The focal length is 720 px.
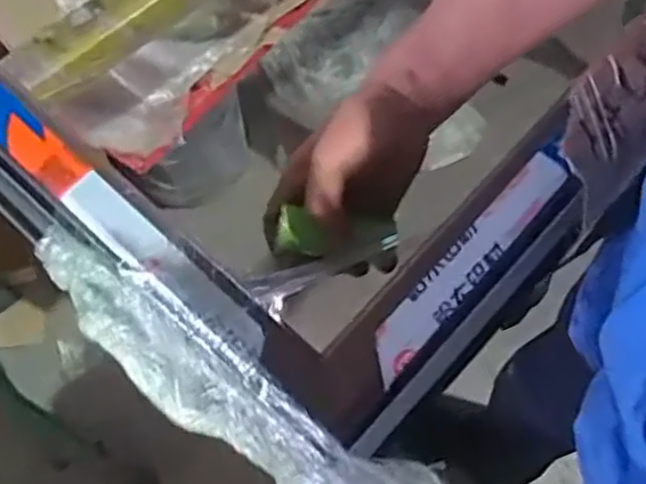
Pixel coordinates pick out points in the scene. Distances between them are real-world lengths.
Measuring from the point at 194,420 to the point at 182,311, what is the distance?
0.259 feet

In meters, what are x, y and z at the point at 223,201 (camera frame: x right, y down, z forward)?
(-0.200, -0.080, 1.446)

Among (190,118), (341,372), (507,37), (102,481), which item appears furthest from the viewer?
(102,481)

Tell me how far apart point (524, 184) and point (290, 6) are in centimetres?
56.9

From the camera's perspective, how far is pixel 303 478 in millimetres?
402

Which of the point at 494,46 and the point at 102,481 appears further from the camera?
the point at 102,481

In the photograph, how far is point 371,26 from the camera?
1.667 m

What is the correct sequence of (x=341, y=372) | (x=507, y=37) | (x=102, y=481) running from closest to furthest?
1. (x=341, y=372)
2. (x=507, y=37)
3. (x=102, y=481)

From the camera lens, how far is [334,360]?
0.394m

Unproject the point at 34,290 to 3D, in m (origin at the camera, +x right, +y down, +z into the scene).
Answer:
(-0.554, 0.094, 1.375)

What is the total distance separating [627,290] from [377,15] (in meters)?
1.429

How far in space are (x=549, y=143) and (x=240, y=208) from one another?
1.070m

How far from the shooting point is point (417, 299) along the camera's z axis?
1.320 feet

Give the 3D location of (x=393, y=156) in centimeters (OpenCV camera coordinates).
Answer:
(4.7, -5.6, 47.8)

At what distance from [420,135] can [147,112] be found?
471 millimetres

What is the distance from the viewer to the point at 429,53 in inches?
18.54

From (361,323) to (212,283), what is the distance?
8.7cm

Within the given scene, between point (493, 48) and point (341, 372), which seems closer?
point (341, 372)

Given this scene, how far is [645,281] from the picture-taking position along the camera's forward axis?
1.116 ft

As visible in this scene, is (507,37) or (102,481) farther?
(102,481)

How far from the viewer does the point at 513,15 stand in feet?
1.522

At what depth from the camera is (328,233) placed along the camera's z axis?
0.495 metres

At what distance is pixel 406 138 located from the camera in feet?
1.574
